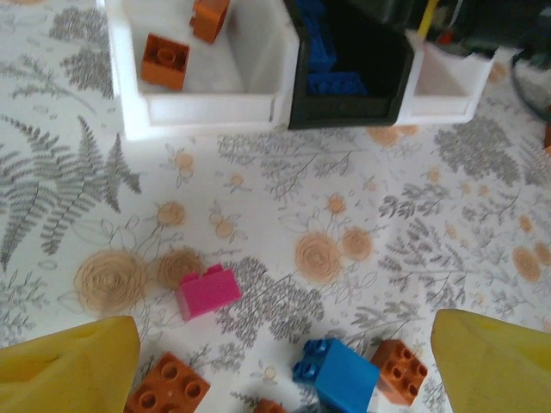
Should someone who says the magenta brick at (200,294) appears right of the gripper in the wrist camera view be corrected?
yes

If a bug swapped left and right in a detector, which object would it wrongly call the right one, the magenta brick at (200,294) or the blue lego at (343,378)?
the magenta brick

